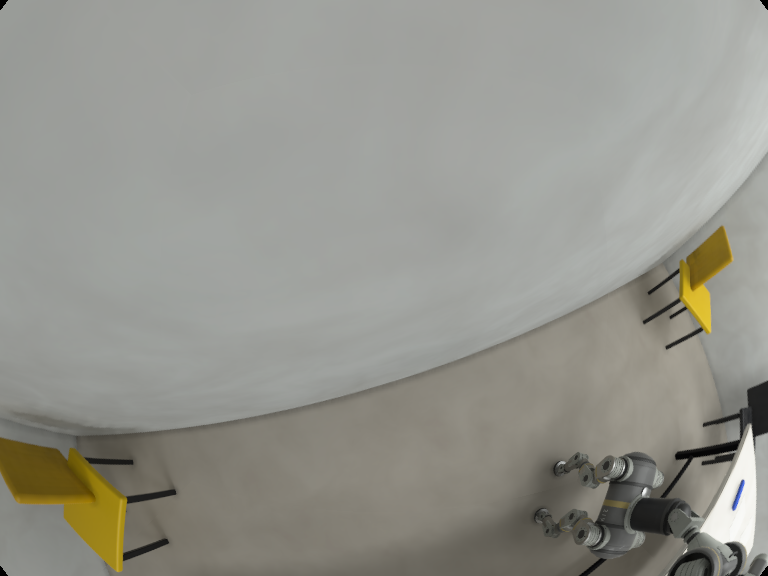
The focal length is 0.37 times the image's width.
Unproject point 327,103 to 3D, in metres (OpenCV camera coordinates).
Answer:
(-0.040, -0.132, 0.172)

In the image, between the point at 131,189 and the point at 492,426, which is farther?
the point at 492,426

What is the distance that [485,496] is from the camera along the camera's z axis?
1.16 metres

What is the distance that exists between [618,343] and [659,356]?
1.930ft

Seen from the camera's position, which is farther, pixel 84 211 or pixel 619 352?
pixel 619 352

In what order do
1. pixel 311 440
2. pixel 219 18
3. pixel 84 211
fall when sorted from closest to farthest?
pixel 219 18 < pixel 84 211 < pixel 311 440

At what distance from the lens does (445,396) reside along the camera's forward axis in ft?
4.69

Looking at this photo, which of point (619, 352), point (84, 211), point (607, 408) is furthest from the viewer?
point (619, 352)

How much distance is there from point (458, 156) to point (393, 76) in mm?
114

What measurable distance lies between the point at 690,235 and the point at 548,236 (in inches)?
106.79

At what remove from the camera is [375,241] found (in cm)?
34.2

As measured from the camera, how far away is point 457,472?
1.23 meters

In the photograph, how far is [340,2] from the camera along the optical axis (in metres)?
0.11

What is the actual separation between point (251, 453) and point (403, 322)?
4.015 feet

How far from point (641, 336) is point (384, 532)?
233.3 centimetres

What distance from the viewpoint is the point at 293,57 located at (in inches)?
5.24

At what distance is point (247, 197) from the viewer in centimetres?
22.1

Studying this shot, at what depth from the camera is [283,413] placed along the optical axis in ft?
4.38

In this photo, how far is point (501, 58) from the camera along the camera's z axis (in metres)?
0.16

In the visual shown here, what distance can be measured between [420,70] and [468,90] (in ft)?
0.16

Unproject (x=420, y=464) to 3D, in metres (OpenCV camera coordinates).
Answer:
(0.185, 0.897, 1.253)

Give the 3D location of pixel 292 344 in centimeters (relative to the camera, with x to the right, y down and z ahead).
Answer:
(-18.6, 11.5, 55.2)

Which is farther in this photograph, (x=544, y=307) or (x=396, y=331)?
(x=544, y=307)
